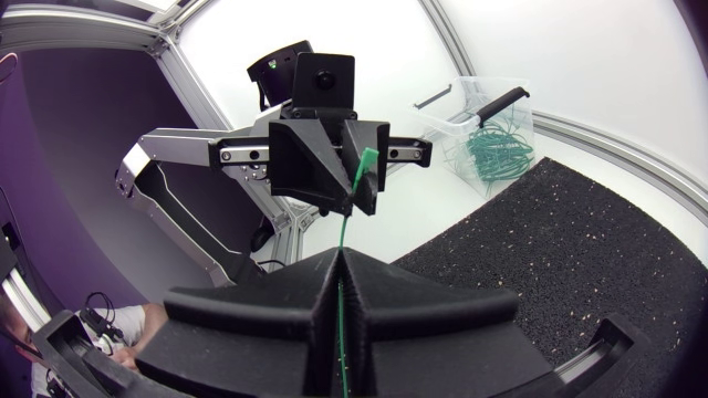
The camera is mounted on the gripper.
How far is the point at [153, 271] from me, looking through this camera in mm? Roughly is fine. Approximately 978 mm
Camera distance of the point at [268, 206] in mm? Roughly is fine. Approximately 742 mm
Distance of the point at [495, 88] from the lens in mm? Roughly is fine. Approximately 428 mm
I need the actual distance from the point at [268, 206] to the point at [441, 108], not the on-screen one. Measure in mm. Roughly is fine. Approximately 616 mm
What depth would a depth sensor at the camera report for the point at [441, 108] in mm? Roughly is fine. Approximately 717 mm
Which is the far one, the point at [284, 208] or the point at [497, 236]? The point at [284, 208]
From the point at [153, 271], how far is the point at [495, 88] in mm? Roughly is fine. Approximately 1558 mm
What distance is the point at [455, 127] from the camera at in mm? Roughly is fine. Approximately 340 mm
